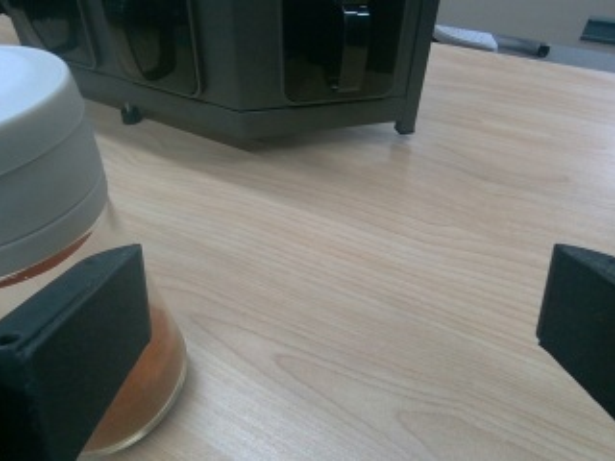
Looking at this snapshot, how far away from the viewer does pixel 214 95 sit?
328mm

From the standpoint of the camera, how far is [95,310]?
72mm

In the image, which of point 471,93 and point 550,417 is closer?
point 550,417

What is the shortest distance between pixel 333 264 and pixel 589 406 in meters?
0.151

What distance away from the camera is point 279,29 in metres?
0.291

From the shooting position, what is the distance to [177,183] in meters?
0.333

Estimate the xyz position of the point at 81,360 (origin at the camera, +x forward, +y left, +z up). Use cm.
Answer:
(6.9, 3.7, -2.1)

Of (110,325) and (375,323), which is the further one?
(375,323)

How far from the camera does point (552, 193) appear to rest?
0.325m

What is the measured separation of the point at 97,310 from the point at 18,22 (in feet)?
1.468

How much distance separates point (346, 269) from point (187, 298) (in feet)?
0.324

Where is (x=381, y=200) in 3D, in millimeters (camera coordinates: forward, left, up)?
(317, -56, 23)

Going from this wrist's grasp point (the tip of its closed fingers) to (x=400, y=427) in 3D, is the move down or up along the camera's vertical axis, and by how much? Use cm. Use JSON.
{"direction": "down", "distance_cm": 8.4}

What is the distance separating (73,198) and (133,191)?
0.226 m

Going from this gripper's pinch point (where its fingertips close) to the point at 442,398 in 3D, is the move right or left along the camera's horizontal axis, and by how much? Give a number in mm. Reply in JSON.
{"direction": "right", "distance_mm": 57}

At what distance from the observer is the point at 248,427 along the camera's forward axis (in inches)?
7.51

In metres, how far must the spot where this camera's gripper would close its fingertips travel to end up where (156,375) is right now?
0.107

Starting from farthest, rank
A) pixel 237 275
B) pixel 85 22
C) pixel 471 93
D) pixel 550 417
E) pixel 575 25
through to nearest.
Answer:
pixel 575 25
pixel 471 93
pixel 85 22
pixel 237 275
pixel 550 417

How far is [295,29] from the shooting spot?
293mm

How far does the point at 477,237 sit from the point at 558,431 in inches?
5.14

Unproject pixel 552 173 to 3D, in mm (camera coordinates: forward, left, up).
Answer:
(343, -202, 47)

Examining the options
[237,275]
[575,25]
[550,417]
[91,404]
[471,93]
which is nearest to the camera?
[91,404]

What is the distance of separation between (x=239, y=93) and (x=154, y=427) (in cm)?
23.1

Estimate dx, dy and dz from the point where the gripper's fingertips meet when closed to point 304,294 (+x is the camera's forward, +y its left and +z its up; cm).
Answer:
(13.7, 1.0, -3.2)

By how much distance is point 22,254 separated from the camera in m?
0.106

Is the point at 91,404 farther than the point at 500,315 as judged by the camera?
No

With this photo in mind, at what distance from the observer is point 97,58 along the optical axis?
37.1cm
